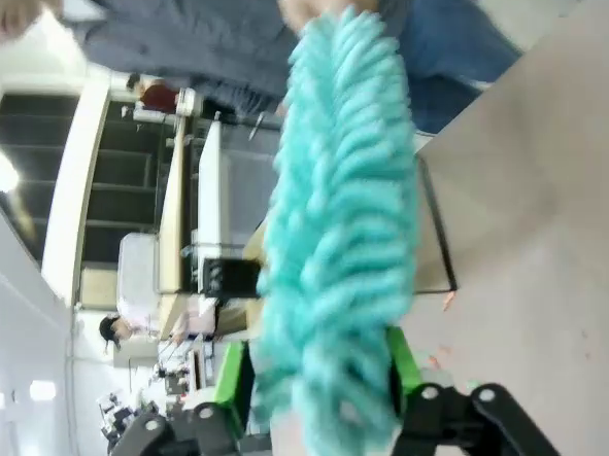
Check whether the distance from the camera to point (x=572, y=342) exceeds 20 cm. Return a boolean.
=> true
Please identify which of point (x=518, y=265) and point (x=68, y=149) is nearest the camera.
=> Point (x=518, y=265).
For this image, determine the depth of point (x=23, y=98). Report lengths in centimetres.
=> Roughly 482.2 cm from the viewpoint.
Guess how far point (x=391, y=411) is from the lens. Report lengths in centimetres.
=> Looks like 10.7 cm.
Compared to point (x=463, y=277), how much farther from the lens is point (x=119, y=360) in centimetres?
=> Point (x=119, y=360) sits 443.7 cm further back.
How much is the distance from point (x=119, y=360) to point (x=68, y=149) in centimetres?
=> I get 345.1 cm.
